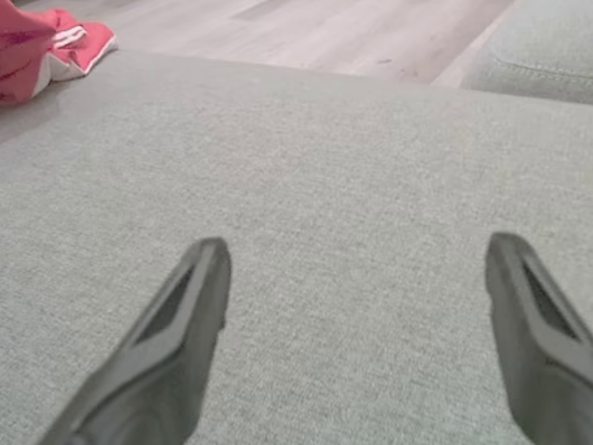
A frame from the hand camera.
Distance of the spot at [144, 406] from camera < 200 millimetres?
yep
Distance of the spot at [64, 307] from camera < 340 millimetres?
yep
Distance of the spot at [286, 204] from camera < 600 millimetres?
yep
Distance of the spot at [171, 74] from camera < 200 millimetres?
nope
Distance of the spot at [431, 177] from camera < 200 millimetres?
nope
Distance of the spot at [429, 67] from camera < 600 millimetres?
nope
